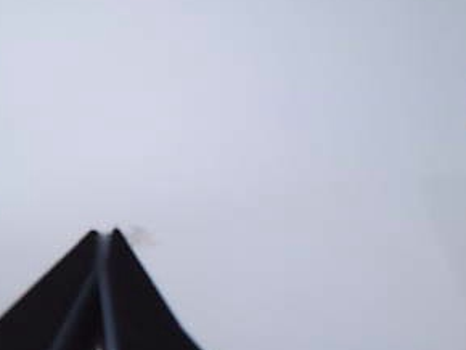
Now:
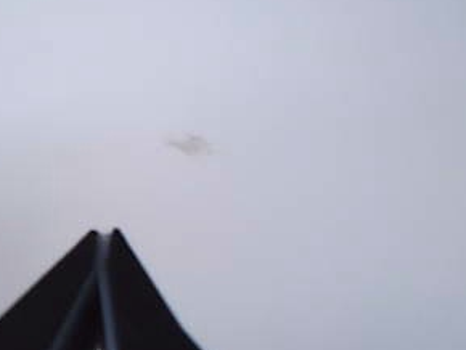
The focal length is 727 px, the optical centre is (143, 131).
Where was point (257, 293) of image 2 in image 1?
out of view
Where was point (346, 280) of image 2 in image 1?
out of view
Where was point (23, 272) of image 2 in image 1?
out of view
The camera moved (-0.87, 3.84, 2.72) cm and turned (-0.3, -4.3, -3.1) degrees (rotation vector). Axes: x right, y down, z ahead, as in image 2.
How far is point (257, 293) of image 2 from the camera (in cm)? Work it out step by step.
Same point in image 1: out of view, so can't triangulate
Depth: about 26.2 cm
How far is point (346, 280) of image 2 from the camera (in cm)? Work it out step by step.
Same point in image 1: out of view, so can't triangulate
Depth: about 26.5 cm
